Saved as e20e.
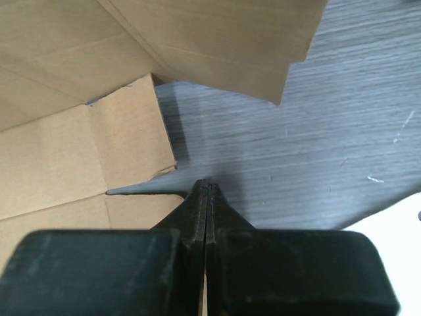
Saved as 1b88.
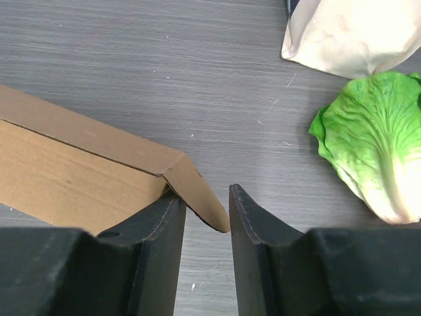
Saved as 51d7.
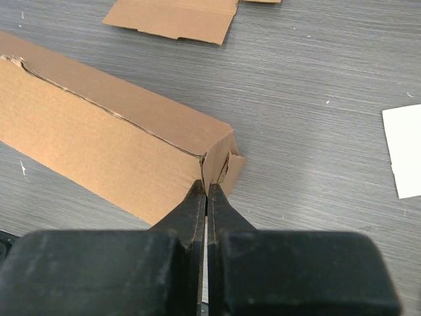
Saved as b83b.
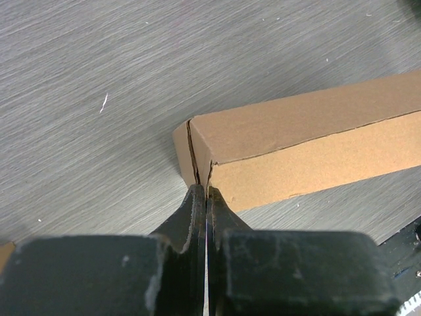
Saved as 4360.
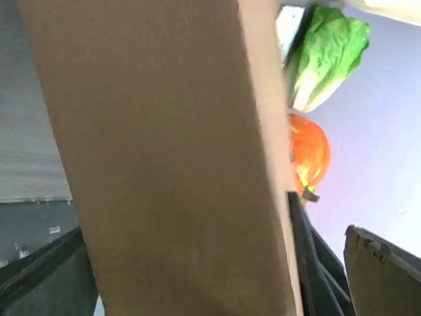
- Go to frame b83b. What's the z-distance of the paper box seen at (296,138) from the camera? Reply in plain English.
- Around 6.2 in.
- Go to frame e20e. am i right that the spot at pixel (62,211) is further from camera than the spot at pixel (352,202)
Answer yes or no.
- yes
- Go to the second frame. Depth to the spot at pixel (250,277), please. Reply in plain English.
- Looks like 2.4 in.
